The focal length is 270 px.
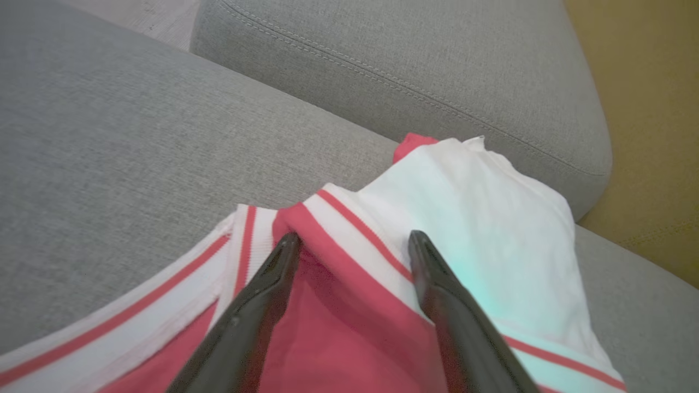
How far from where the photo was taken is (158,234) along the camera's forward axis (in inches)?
4.35

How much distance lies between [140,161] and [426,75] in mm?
270

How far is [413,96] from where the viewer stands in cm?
28.6

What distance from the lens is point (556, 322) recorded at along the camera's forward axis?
11.4 cm

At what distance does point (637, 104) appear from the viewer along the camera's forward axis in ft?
1.22

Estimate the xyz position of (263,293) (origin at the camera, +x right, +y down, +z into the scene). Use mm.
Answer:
(-25, 21, 77)

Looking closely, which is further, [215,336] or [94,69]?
[94,69]

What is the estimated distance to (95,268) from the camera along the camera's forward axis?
0.10 m

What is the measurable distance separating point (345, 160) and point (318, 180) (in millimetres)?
24

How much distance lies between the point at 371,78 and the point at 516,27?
23.9 cm

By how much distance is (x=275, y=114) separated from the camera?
160 mm

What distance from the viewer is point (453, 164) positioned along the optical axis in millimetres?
131

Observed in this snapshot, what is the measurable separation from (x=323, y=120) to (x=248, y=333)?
0.14m

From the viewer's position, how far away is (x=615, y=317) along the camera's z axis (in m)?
0.17

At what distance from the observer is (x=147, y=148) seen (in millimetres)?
126

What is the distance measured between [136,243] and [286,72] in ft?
0.80

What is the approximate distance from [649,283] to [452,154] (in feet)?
0.70

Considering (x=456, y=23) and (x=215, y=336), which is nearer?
(x=215, y=336)

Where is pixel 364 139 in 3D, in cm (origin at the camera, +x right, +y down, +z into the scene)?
(0.9, -5.1, 17.1)

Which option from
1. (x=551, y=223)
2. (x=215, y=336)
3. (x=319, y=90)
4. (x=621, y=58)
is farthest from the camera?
(x=621, y=58)

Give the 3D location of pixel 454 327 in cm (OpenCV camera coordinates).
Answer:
(2.7, 2.8, 7.0)

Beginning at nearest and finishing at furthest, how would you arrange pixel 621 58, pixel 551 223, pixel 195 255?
pixel 195 255
pixel 551 223
pixel 621 58

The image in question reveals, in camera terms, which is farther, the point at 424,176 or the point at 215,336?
the point at 424,176
